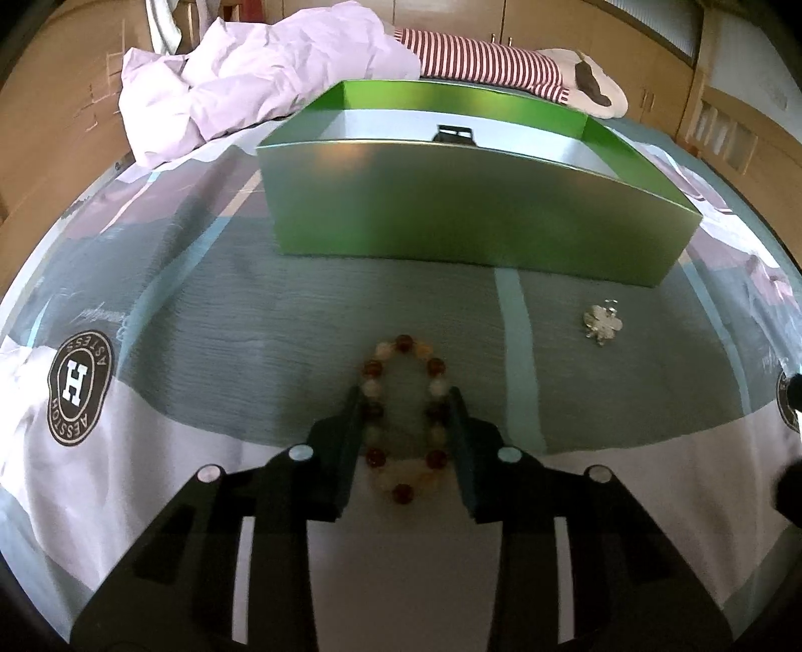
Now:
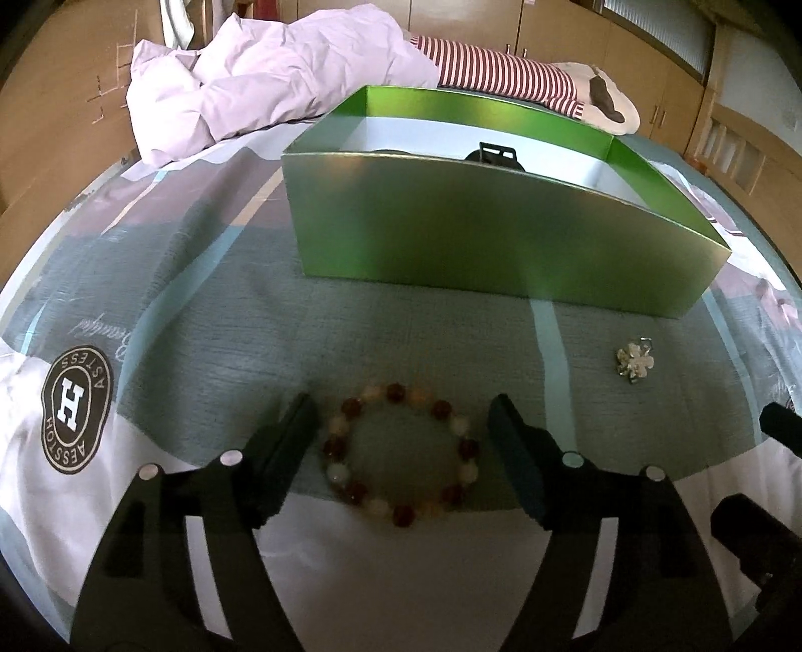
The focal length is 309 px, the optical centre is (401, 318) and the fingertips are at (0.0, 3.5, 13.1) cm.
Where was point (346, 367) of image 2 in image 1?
[318, 334]
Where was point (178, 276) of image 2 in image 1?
[171, 262]
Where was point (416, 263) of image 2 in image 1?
[385, 238]
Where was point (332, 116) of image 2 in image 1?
[308, 110]
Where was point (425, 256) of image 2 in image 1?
[390, 230]
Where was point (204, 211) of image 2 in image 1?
[195, 205]
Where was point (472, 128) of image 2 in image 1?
[449, 115]
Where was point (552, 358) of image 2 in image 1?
[515, 322]
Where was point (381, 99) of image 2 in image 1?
[357, 91]
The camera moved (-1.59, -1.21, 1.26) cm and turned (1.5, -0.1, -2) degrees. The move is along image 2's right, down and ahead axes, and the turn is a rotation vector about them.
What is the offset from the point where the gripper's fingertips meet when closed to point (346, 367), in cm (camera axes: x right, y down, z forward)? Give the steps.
In image 1: (318, 334)
Lens distortion: small
With the camera's turn undone = (318, 334) rotated by (-1.5, 0.1, 2) degrees = (318, 339)
Parallax in x = 318 − 346 = -28 px
Pixels from centre = 318 − 401 = -83 px
Depth = (focal length × move right − pixels from centre × move ahead) / parallax = (309 × (-1.59) − (-83) × 1.26) / (-28) = (-491.31 − (-104.58)) / (-28) = -386.73 / (-28) = 13.8 cm
Right of the camera = (x − centre x) × depth / focal length = (346 − 401) × 13.8 / 309 = -2.5 cm
Down from the camera = (y − centre y) × depth / focal length = (367 − 318) × 13.8 / 309 = 2.2 cm
Offset = (right, down, depth) − fingertips = (-2.5, 2.2, 13.8) − (0.0, 3.5, 13.1) = (-2.5, -1.3, 0.7) cm
Would closing now pinch that exact spot? maybe
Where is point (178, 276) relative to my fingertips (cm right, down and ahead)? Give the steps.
In image 1: (171, 262)
Lens distortion: too large to triangulate
Estimated depth ≈ 14.4 cm
Right of the camera ≈ -13.0 cm
Down from the camera ≈ -2.5 cm
Offset = (right, down, depth) − fingertips = (-13.0, -2.5, 14.4) − (0.0, 3.5, 13.1) = (-13.0, -6.0, 1.3) cm
Would closing now pinch that exact spot? no
